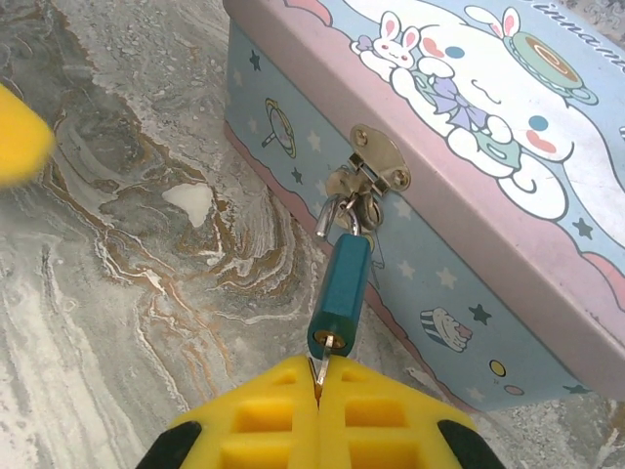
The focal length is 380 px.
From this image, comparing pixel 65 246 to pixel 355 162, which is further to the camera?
pixel 65 246

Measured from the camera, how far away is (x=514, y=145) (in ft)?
0.33

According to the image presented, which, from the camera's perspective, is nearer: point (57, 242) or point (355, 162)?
point (355, 162)

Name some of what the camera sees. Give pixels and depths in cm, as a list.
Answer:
- key (321,376): 8.1 cm
- cartoon tin (293,136): 13.2 cm
- brass hasp (375,161): 10.5 cm

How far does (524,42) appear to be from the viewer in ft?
0.41

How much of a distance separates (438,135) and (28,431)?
13.9 centimetres

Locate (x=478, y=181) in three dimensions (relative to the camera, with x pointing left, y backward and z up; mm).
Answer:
(-39, -92, 13)

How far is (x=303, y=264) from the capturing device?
15.5 cm

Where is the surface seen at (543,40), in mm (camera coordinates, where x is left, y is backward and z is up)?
(-77, -128, 65)

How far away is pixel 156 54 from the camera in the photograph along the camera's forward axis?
19.5cm

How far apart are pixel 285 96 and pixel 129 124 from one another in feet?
0.28

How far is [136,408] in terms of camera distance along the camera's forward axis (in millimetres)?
116

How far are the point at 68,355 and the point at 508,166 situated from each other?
0.459 ft

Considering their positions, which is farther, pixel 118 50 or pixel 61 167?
pixel 118 50

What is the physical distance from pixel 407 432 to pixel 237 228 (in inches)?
4.39

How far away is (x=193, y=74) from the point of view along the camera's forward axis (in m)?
0.19

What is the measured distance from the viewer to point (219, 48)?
0.21 m

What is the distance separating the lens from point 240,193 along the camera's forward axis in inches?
6.48
